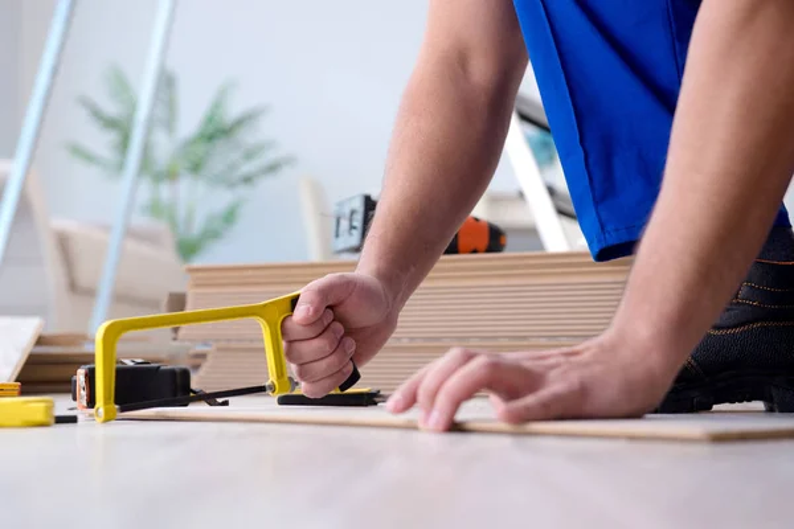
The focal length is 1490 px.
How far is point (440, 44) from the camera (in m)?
1.348
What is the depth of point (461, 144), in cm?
132.1
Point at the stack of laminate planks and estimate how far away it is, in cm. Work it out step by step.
Pixel: (429, 312)
Edges: (179, 332), (619, 296)
Size in pixels = √((619 − 179)² + (332 − 296)²) = 441 px
Physical size ≈ 49.1 cm
Distance from the camera = focal length × physical size ÷ size in pixels = 1490 × 49.1 ÷ 441 = 165.9 cm
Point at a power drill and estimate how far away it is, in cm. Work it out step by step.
Pixel: (364, 213)
Edges: (335, 221), (506, 241)
Size in pixels = √((506 − 335)² + (241 − 221)²) = 172 px
Physical size ≈ 20.7 cm
Distance from the camera = focal length × physical size ÷ size in pixels = 1490 × 20.7 ÷ 172 = 179.3 cm
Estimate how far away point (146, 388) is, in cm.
123.0
